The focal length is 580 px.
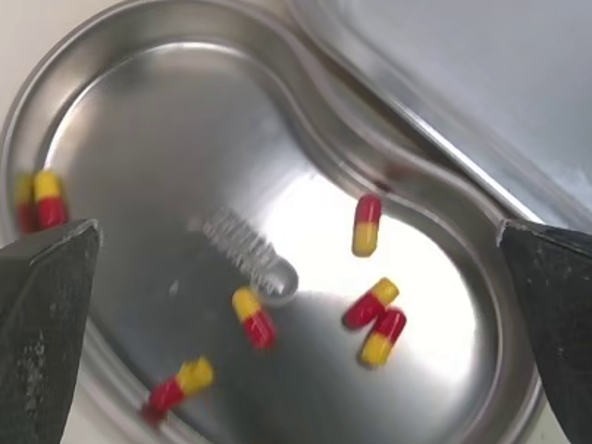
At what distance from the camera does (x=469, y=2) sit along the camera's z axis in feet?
0.727

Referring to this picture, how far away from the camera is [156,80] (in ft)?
0.680

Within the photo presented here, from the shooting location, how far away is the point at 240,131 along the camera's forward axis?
20.4 cm

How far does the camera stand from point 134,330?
7.11 inches

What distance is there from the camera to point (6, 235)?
0.181 meters

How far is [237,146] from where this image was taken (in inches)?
8.00

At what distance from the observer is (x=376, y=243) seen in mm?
189

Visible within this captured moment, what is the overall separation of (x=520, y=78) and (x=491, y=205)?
0.200ft

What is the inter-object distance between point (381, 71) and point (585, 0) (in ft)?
0.318

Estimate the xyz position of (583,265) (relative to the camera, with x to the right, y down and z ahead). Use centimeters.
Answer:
(3.9, 0.6, 8.0)

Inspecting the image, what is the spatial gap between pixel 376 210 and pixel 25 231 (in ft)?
0.372

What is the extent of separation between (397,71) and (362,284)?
70mm

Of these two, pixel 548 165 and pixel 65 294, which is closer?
pixel 65 294

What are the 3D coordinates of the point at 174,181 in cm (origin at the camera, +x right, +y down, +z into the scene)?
(-4.3, -1.4, 20.1)

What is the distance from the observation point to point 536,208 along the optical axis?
17.5 cm

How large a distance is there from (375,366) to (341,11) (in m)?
0.130

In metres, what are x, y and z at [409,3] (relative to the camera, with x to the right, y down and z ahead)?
(0.044, -0.085, 0.221)

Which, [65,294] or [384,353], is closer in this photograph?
[65,294]

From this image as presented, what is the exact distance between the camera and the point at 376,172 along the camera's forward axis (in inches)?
7.74

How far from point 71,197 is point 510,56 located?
0.166m
